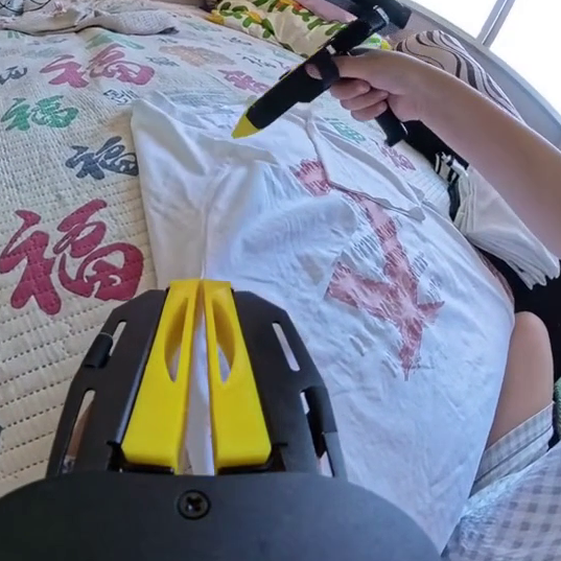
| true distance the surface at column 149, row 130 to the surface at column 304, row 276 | 261 millimeters |
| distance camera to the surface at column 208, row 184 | 297 millimeters |
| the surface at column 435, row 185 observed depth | 666 millimeters |
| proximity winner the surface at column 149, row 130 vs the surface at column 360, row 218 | the surface at column 149, row 130 |
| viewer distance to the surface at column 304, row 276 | 287 millimeters |
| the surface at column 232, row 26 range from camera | 1012 millimeters |
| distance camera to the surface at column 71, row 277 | 177 millimeters |
